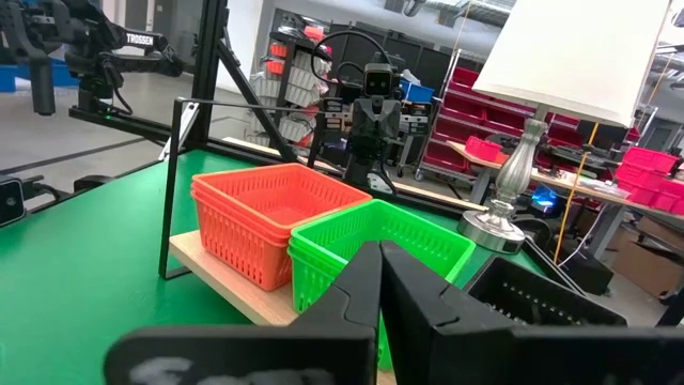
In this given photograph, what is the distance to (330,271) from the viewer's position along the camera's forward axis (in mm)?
233

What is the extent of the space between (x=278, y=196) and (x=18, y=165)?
9.370ft

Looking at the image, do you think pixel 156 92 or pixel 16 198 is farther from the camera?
pixel 156 92

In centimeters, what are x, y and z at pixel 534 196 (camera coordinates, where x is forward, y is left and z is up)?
(370.7, -205.7, -0.1)

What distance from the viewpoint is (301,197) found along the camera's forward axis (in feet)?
1.328

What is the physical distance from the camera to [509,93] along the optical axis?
0.532 m

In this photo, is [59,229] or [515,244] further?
[515,244]

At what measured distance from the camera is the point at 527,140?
613mm

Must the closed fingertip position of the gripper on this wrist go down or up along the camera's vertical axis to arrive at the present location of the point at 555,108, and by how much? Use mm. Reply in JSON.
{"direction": "up", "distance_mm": 148}

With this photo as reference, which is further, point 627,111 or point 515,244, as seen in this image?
point 515,244

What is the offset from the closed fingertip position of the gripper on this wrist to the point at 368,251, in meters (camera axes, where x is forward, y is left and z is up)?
(-0.013, 0.004, 0.003)

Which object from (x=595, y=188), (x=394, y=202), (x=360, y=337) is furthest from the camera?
(x=595, y=188)

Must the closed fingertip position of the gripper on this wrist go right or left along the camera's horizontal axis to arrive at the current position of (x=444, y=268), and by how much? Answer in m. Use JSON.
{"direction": "right", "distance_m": 0.087}

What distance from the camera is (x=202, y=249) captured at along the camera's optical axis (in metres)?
0.321

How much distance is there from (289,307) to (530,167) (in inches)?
20.85

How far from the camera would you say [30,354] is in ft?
0.775

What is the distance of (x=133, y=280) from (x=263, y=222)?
16.5 centimetres

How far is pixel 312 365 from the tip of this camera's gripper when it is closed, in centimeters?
7.4

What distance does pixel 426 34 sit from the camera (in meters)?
4.086

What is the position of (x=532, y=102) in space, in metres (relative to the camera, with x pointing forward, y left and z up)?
(0.515, -0.283, 0.140)

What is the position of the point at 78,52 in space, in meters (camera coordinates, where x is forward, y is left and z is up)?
(0.662, 0.507, 0.275)

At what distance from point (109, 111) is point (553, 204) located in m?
3.887

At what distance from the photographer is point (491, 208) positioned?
66.9 cm

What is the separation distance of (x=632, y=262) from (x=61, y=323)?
3759 millimetres

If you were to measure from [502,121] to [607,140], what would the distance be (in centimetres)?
101.1

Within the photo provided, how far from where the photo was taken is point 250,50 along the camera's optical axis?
170.13 inches

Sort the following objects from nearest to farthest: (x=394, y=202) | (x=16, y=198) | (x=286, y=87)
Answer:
(x=16, y=198), (x=394, y=202), (x=286, y=87)
